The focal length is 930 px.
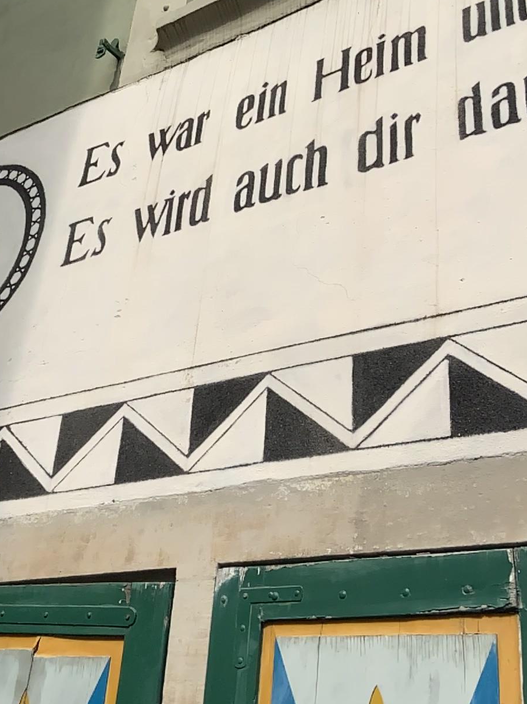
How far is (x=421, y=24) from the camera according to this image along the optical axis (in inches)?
84.4

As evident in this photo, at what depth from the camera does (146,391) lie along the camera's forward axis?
2171 millimetres

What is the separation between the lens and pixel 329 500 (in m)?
1.79

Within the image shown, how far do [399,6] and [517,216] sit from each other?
0.74 metres

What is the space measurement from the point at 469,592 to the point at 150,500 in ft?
2.45

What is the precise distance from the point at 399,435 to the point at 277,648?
0.44 metres

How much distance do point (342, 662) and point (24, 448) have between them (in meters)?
1.04

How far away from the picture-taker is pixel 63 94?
2.96m

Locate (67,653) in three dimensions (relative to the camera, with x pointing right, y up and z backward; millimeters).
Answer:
(-404, -621, -1991)

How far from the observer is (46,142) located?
2.89 meters

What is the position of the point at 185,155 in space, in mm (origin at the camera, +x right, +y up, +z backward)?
(-207, 522, -2453)

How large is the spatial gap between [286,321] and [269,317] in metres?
0.05

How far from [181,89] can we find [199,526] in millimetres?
1281

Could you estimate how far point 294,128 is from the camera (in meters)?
2.25

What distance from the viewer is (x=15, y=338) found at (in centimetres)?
254

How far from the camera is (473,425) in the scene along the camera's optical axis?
1678 millimetres

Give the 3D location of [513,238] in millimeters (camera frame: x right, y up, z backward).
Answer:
(480, 218, -1771)

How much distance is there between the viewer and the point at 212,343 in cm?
212
